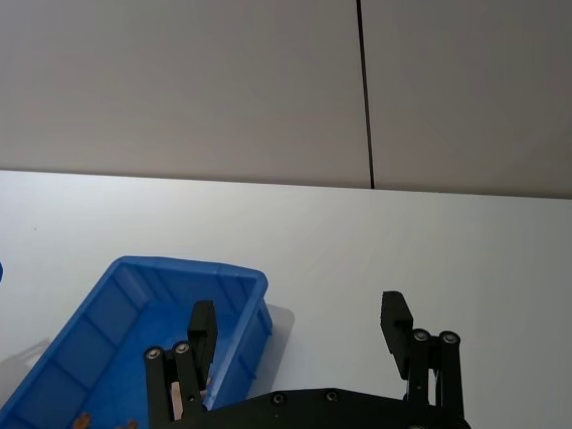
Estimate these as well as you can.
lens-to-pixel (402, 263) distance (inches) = 17.2
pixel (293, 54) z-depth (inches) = 17.9
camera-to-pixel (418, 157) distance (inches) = 19.3
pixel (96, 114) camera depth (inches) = 24.8
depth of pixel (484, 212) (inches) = 18.4
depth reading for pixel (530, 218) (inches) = 17.6
